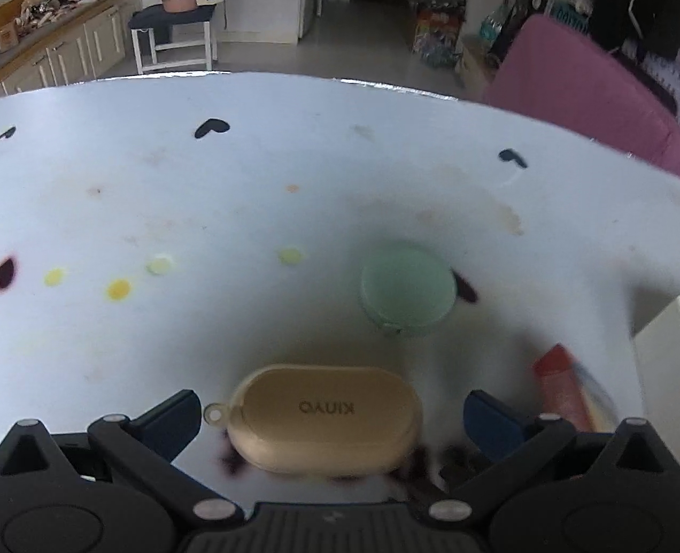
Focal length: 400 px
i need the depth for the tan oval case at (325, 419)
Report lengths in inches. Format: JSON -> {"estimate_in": 5.2}
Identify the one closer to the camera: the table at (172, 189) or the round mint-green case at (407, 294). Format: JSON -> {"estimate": "round mint-green case"}
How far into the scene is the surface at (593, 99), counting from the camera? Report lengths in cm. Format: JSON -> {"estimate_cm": 66.0}
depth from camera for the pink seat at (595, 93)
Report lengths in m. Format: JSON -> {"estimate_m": 0.653}
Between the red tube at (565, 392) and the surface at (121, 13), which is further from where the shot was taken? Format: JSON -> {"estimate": "surface at (121, 13)"}
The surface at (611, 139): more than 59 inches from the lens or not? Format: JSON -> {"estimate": false}
